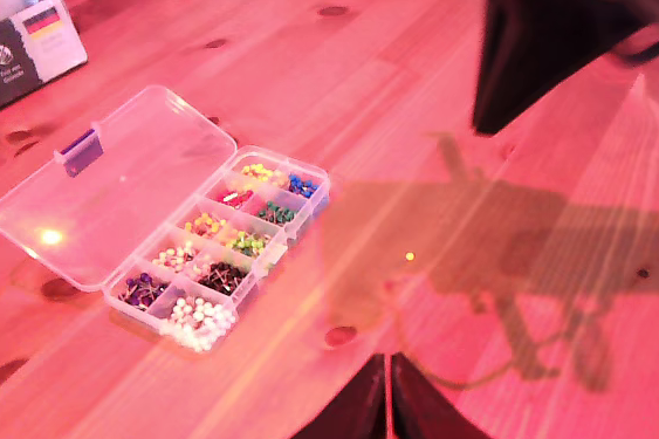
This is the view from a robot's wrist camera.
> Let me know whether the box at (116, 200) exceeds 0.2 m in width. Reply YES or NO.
NO
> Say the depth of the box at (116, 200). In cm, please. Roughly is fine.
32
